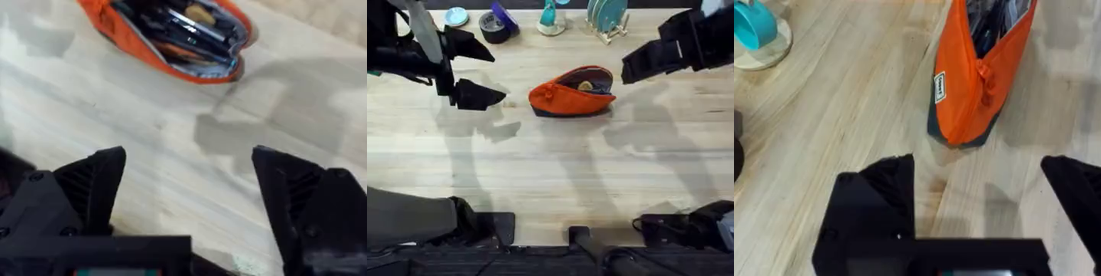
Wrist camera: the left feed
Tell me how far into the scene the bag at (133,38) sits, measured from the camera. 33.2 cm
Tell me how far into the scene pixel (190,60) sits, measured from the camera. 36.9 cm
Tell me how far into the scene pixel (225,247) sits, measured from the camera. 45.4 cm
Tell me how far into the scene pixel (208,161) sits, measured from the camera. 43.0 cm
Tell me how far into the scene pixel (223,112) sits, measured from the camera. 40.8 cm
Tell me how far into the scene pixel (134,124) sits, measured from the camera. 44.6 cm
